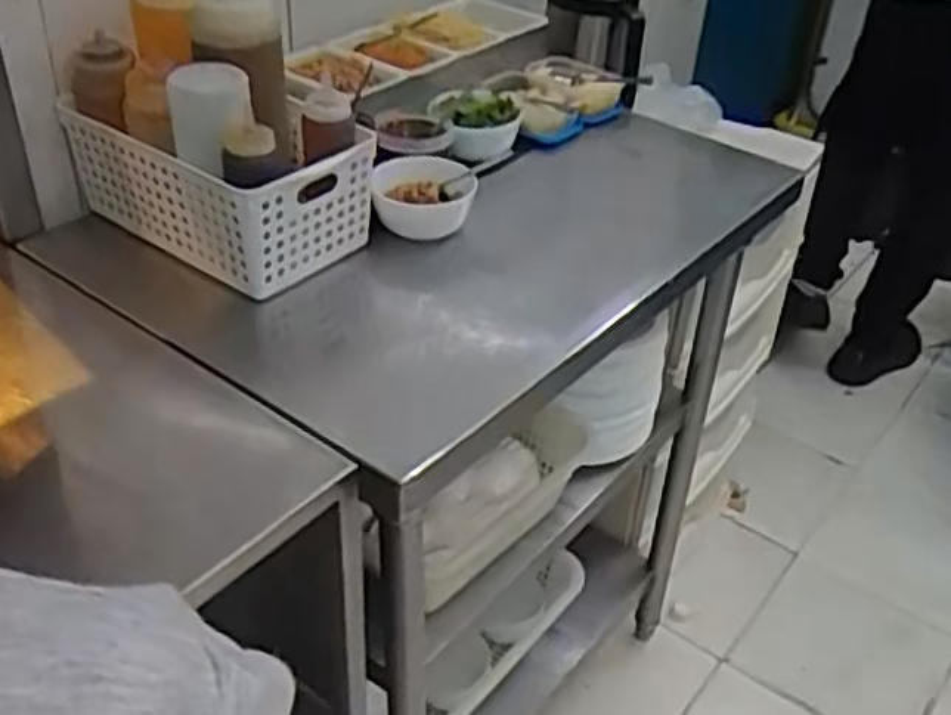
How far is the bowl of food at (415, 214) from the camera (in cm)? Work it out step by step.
Opposite edges: (371, 190), (477, 190)
True span ≈ 10.5 cm
Span in the image = 477 − 371 = 106 px
Focal length ≈ 990 px
Depth = focal length × true span ÷ span in the image = 990 × 10.5 ÷ 106 = 98.1 cm
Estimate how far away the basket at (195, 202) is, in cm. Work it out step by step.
Opposite edges: (79, 184), (370, 216)
True span ≈ 27.2 cm
Span in the image = √((370 − 79)² + (216 − 184)²) = 293 px
Depth = focal length × true span ÷ span in the image = 990 × 27.2 ÷ 293 = 91.9 cm
